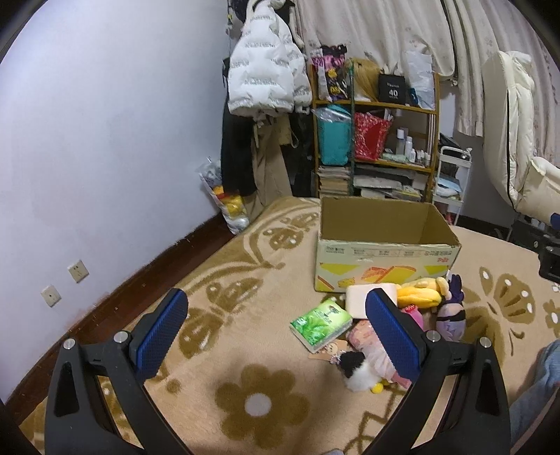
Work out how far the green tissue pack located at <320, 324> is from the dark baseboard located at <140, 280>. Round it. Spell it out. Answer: one hundred six centimetres
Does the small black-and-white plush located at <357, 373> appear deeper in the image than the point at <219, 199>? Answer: no
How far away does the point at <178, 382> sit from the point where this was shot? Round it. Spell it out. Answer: twenty-two centimetres
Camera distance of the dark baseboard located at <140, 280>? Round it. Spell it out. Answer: ninety-seven centimetres
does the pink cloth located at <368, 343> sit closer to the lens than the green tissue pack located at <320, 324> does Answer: yes
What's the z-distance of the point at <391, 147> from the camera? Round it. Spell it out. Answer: one hundred thirteen centimetres
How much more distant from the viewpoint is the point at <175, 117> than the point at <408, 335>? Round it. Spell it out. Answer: ninety centimetres
